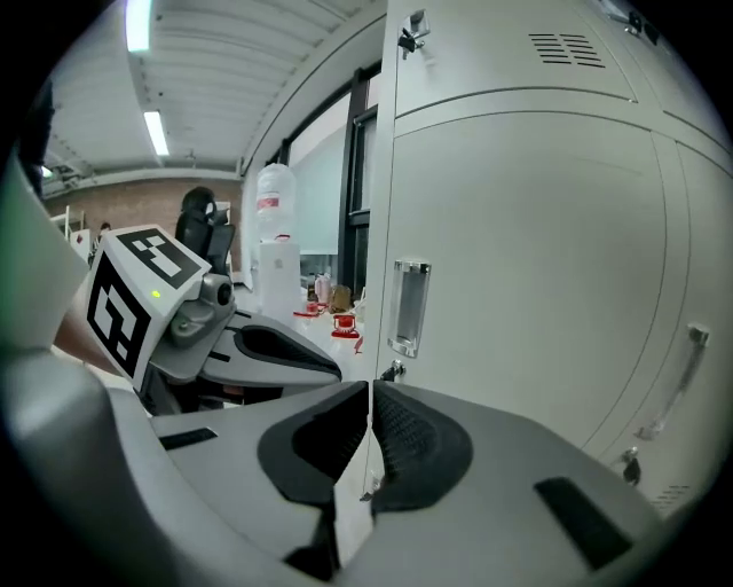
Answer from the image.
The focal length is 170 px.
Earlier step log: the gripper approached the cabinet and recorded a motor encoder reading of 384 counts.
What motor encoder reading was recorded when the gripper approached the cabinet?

The recorded motor encoder reading was 384 counts.

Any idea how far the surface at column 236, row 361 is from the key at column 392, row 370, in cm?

17.9 cm.

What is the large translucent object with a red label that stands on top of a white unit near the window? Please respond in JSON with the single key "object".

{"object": "water bottle of a water dispenser"}

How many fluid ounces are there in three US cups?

24 US fluid ounces

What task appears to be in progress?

The gripper appears to be interacting with a metal cabinet, possibly to open or close one of its doors.

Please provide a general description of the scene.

A wide-angle view shows a grey gripper with black pads in front of a pale metal cabinet with several doors, handles and locks. To the left is another gripper device bearing a white block with black-and-white square markers. The room behind has a brick wall, bright ceiling lights and various items on the floor near the window.

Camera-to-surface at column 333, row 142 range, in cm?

140.7 cm.

